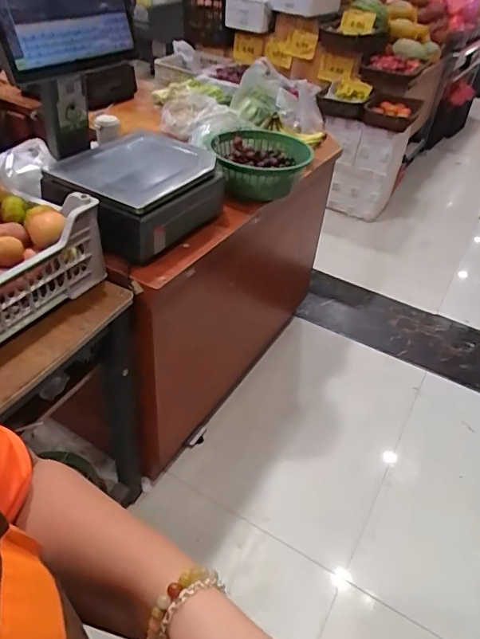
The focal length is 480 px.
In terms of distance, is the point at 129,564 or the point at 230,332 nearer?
the point at 129,564

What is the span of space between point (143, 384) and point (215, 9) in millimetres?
1927

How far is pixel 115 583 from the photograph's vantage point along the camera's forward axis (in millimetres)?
316

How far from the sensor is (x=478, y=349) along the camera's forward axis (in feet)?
6.98

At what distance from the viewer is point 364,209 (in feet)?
8.69

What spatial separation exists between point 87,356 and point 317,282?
1424mm

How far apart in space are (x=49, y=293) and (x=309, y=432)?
1214 millimetres

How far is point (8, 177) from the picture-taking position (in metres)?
1.02

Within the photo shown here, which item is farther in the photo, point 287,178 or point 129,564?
point 287,178

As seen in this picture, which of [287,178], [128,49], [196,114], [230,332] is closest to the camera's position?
[128,49]

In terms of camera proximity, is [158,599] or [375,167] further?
[375,167]

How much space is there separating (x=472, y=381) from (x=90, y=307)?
66.21 inches

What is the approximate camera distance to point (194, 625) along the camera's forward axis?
284 mm

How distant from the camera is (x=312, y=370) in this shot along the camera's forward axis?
6.565 ft

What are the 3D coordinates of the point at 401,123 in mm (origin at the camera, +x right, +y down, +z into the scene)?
(879, -1065, 2597)

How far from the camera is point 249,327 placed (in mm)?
1825

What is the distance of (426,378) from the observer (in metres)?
1.94

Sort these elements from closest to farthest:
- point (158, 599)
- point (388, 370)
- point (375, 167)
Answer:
1. point (158, 599)
2. point (388, 370)
3. point (375, 167)

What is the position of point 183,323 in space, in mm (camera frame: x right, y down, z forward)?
(-175, 14, 1487)

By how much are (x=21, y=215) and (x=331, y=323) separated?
1455 millimetres

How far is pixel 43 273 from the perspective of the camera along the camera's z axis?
2.874ft

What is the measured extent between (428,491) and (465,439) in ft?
0.75

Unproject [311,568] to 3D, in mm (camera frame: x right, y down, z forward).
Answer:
(211, 736, 1409)
